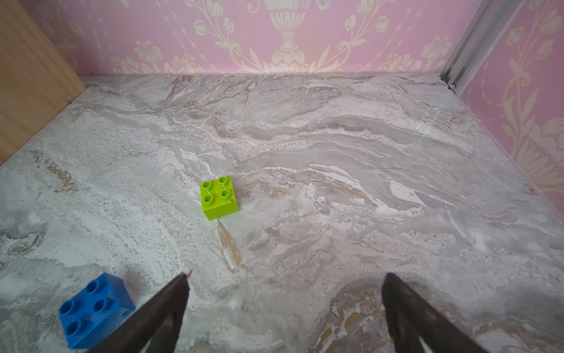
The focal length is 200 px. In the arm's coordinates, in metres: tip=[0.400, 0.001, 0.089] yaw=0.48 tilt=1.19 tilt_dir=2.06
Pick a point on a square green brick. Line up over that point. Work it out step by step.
Square green brick: pixel (216, 190)
Spot straight below the gripper: (285, 314)
Offset right in the image: about -0.069 m
Offset up in the image: about 0.095 m
Image right, in the arm's axes = (cos(yaw), sin(yaw)) = (cos(0.48), sin(0.48)) = (0.887, 0.462)
Image up, in the arm's axes = (-sin(yaw), cos(yaw)) = (-0.462, 0.887)
Move = offset right * image right + offset up * image up = -0.069 * (0.887, 0.462) + 0.095 * (-0.462, 0.887) = (-0.105, 0.052) m
Target = tip + move = (0.400, 0.001) + (-0.105, 0.052) = (0.295, 0.053) m
Length of the move = sqrt((-0.105)^2 + 0.052^2) = 0.117 m
Lined up to begin with (within 0.02 m)? 0.117 >= 0.02, so no
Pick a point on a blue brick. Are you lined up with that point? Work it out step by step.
Blue brick: pixel (92, 313)
Spot straight below the gripper: (285, 314)
Offset right in the image: about -0.136 m
Offset up in the image: about -0.003 m
Image right, in the arm's axes = (cos(yaw), sin(yaw)) = (cos(0.48), sin(0.48)) = (0.887, 0.462)
Image up, in the arm's axes = (-sin(yaw), cos(yaw)) = (-0.462, 0.887)
Move = offset right * image right + offset up * image up = -0.136 * (0.887, 0.462) + (-0.003) * (-0.462, 0.887) = (-0.119, -0.065) m
Target = tip + move = (0.400, 0.001) + (-0.119, -0.065) = (0.281, -0.064) m
Length of the move = sqrt((-0.119)^2 + (-0.065)^2) = 0.136 m
Lined up (within 0.02 m)? 0.136 >= 0.02, so no
